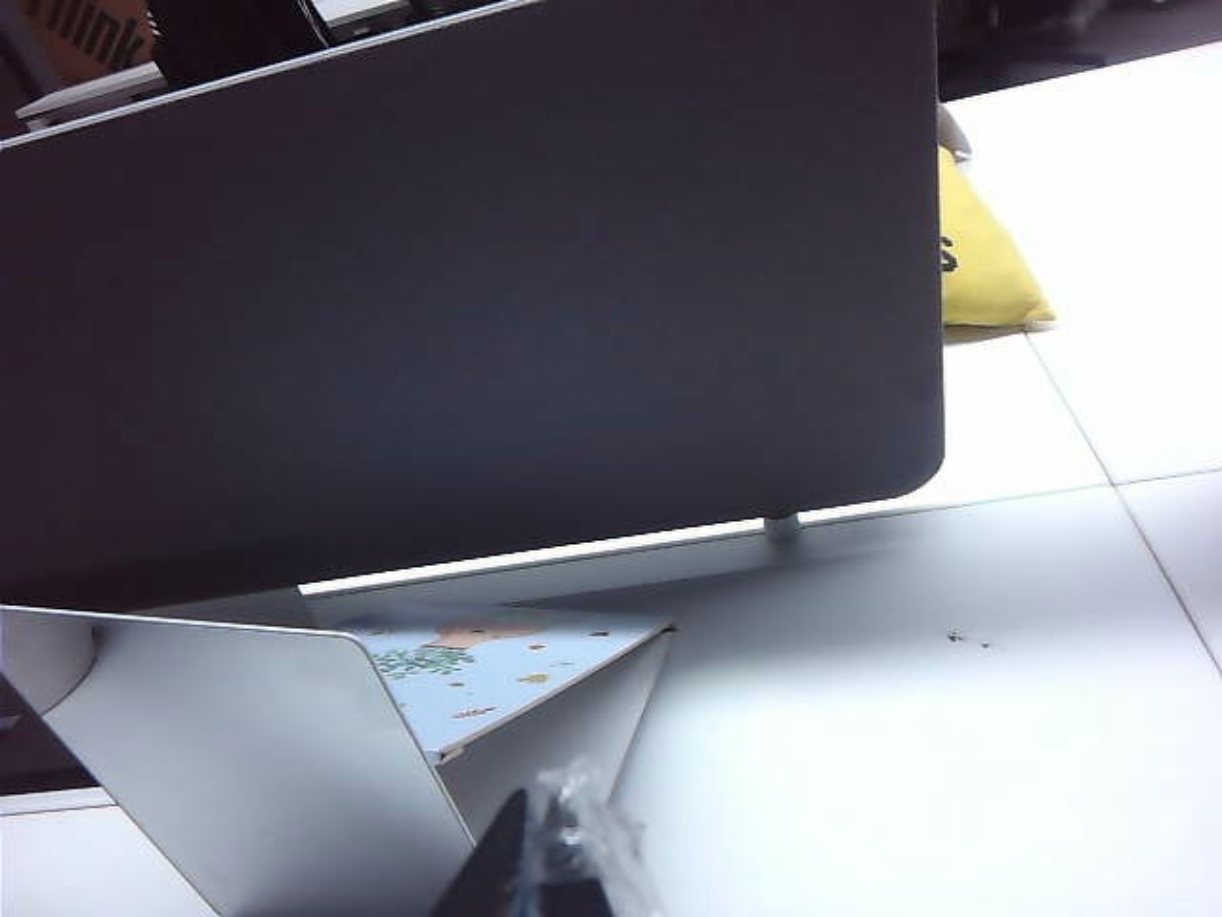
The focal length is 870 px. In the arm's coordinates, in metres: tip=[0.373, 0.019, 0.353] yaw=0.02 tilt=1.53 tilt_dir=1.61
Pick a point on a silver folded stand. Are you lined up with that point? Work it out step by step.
Silver folded stand: at (249, 767)
Where the gripper would land, going straight down: below the image
Gap right in the image ≈ -0.190 m
Gap up in the image ≈ 0.155 m
Image right, in the arm's axes = (cos(yaw), sin(yaw)) = (cos(0.02), sin(0.02)) = (1.000, 0.020)
Image up, in the arm's axes = (-sin(yaw), cos(yaw)) = (-0.020, 1.000)
Move = gap right * image right + gap up * image up = -0.190 * (1.000, 0.020) + 0.155 * (-0.020, 1.000) = (-0.193, 0.151) m
New position = tip + move = (0.373, 0.019) + (-0.193, 0.151) = (0.180, 0.170) m
Length of the move = sqrt((-0.193)^2 + 0.151^2) = 0.245 m
Lined up (within 0.02 m)? 0.245 >= 0.02, so no
